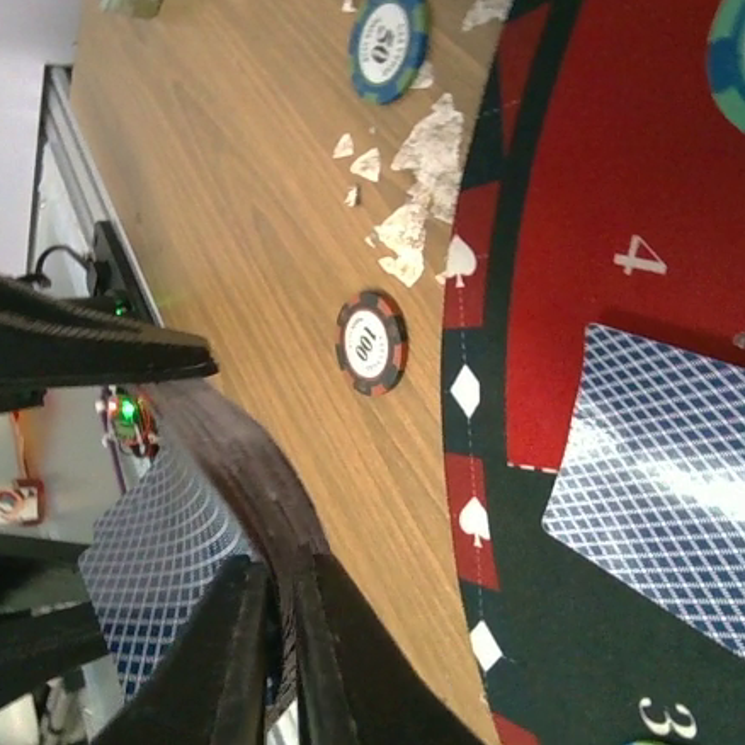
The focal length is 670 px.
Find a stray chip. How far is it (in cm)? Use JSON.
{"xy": [371, 335], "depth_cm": 25.1}
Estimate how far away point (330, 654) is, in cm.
6.5
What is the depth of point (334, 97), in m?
0.26
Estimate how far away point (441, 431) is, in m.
0.23
